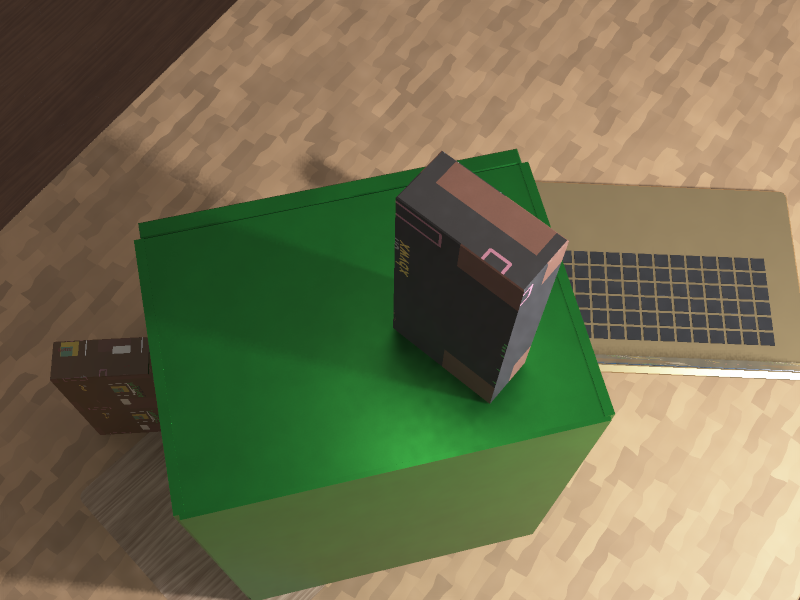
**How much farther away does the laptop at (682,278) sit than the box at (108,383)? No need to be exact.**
~22 centimeters

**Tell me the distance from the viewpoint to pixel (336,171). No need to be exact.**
~121 centimeters

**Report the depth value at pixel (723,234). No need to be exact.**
~117 centimeters

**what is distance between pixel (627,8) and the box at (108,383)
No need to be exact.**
~86 centimeters

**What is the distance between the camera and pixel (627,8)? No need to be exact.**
~133 centimeters

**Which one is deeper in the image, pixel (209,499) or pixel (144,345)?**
Pixel (144,345)

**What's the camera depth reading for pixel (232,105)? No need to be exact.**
~125 centimeters

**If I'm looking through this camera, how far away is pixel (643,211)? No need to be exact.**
~118 centimeters

